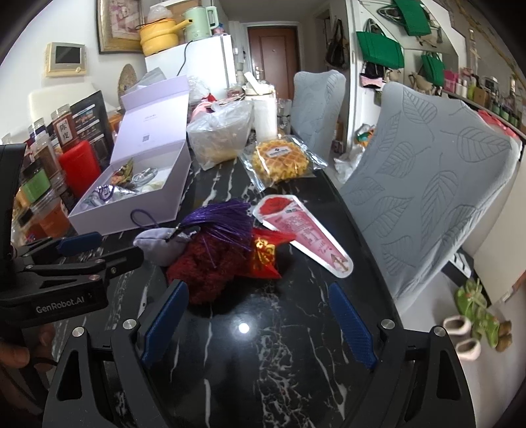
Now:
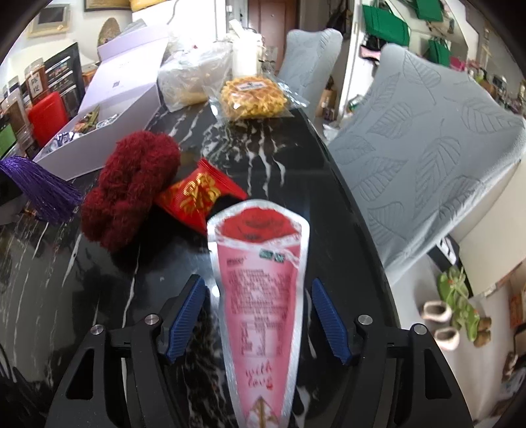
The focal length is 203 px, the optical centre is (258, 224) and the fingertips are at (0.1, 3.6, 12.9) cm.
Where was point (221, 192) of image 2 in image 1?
[275, 246]
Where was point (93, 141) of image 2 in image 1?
[143, 203]
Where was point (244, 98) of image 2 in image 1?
[275, 165]
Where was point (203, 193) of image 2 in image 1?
[264, 252]
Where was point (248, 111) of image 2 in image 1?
[279, 177]
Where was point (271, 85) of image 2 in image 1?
[294, 149]
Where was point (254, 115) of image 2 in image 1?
[283, 179]
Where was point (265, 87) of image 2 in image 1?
[290, 152]
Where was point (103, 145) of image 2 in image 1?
[152, 206]
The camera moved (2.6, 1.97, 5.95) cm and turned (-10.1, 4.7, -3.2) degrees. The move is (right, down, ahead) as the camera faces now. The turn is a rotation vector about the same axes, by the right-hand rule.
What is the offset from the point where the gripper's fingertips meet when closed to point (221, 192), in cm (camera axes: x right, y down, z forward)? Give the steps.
Match in image 1: (275, 246)
Lens distortion: small
Without the rotation = (275, 246) rotated by (10.1, -4.7, 3.2) degrees = (258, 211)
Disparity in x = 258 − 221 = 37 px
Pixels from centre = 258 − 258 = 0 px
Depth = (focal length × move right − pixels from centre × move ahead) / disparity = (203 × 2.6 − 0 × 5.95) / 37 = (527.8 − 0) / 37 = 527.8 / 37 = 14.3 cm
Right of the camera = (x − centre x) × depth / focal length = (221 − 258) × 14.3 / 203 = -2.6 cm
Down from the camera = (y − centre y) × depth / focal length = (192 − 224) × 14.3 / 203 = -2.3 cm
From the fingertips = (right, down, depth) − fingertips = (-2.6, -2.3, 14.3) − (0.1, 3.6, 12.9) = (-2.7, -5.9, 1.4) cm
Is that point where the fingertips would close? no
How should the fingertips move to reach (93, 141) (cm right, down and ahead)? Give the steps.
Match in image 1: (143, 203)
Lens distortion: too large to triangulate
Estimated depth ≈ 18.1 cm
Right of the camera ≈ -21.5 cm
Down from the camera ≈ -10.8 cm
From the fingertips = (right, down, depth) − fingertips = (-21.5, -10.8, 18.1) − (0.1, 3.6, 12.9) = (-21.6, -14.4, 5.2) cm
Is that point where the fingertips would close? no
